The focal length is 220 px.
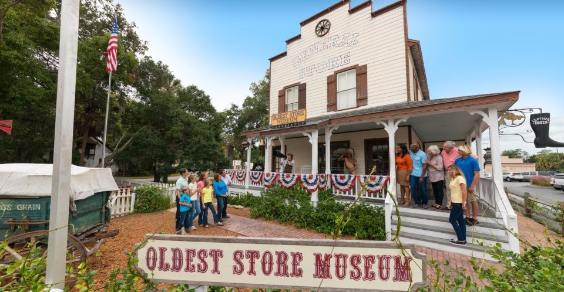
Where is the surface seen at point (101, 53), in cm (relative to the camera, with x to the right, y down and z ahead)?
(-1241, -640, 1502)

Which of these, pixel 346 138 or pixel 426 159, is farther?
pixel 346 138

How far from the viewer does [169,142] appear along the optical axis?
2058 cm

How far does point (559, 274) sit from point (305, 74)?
1204cm

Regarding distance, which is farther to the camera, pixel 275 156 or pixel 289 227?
pixel 275 156

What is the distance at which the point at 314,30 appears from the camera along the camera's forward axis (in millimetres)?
12250

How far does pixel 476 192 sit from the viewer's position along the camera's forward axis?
8.04m

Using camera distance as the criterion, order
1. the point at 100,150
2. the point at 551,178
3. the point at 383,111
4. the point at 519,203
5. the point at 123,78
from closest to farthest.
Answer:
the point at 383,111
the point at 519,203
the point at 123,78
the point at 551,178
the point at 100,150

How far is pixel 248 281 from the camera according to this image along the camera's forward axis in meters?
1.63

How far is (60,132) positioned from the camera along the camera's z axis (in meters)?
2.10

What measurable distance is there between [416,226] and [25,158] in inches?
1137

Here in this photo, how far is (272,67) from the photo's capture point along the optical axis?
14047 millimetres

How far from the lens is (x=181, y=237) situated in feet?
5.56

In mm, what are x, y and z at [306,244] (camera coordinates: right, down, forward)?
(180, 730, 1613)

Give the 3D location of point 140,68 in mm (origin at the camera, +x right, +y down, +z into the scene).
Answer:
(-13799, -7545, 21359)

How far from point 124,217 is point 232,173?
5.03m

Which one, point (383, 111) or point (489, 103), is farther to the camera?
point (383, 111)

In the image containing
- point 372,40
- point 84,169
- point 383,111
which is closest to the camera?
point 84,169

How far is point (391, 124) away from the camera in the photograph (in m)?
7.44

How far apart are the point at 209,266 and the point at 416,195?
6.66 metres

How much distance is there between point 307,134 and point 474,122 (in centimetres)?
653

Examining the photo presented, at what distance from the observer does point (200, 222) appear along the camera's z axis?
7.52 m

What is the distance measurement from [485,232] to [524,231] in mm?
4845
